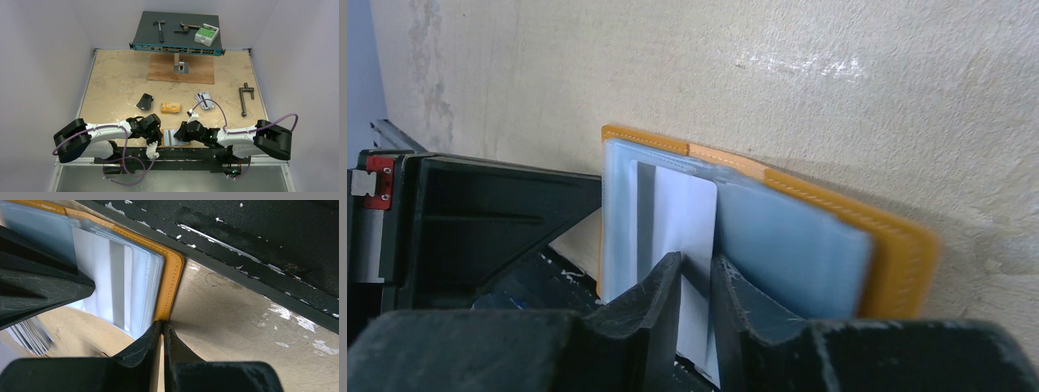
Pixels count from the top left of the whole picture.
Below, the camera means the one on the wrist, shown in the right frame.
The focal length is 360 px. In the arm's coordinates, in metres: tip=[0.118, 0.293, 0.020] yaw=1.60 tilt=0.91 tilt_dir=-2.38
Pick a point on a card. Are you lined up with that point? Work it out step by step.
Card: pixel (685, 212)
Where the gripper would land if it went straight down: (694, 263)
Error right in the image ≈ -0.004 m
Error up in the image ≈ 0.021 m
Image right, in the arm's axes = (cos(yaw), sin(yaw)) = (cos(1.60), sin(1.60)) = (-0.029, 1.000)
Image up, in the arm's axes = (-sin(yaw), cos(yaw)) = (-1.000, -0.029)
Move = error right · image right + error up · image up = -0.004 · (-0.029, 1.000) + 0.021 · (-1.000, -0.029) = (-0.021, -0.005) m
Goal = tip + move = (0.118, 0.293) + (-0.021, -0.005) = (0.097, 0.288) m
Distance to move = √((-0.021)² + (-0.005)²) = 0.022 m
Lined up (within 0.02 m)? 0.022 ≥ 0.02, so no
